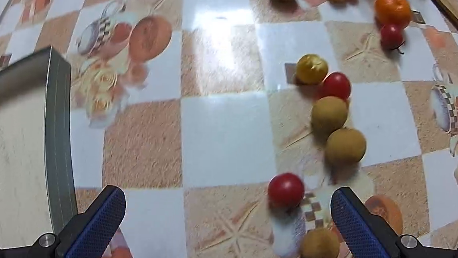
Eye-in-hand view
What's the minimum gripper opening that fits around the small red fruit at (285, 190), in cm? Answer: Best guess: 2.2cm.
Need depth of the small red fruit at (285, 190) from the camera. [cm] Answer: It's about 13.9cm away.
